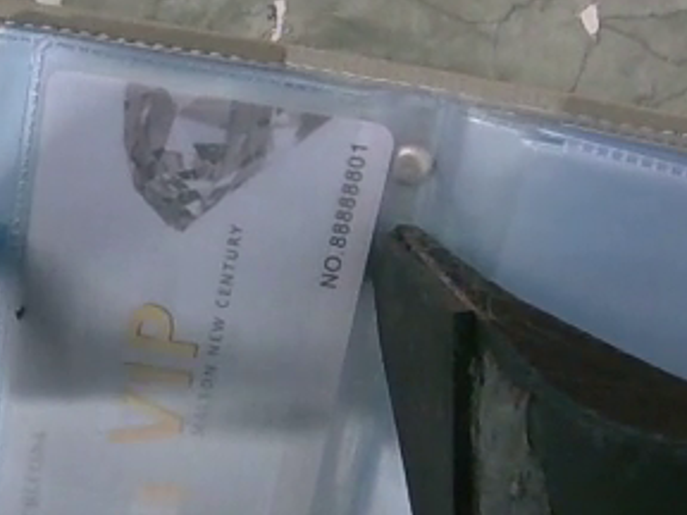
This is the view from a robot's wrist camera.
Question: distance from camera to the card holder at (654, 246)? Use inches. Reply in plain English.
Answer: From the viewpoint of this photo, the card holder at (654, 246) is 6.0 inches away.

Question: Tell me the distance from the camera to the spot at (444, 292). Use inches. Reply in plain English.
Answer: The spot at (444, 292) sits 4.5 inches from the camera.

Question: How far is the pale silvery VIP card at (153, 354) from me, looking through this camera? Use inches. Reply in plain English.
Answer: Relative to the camera, the pale silvery VIP card at (153, 354) sits at a depth of 6.2 inches.

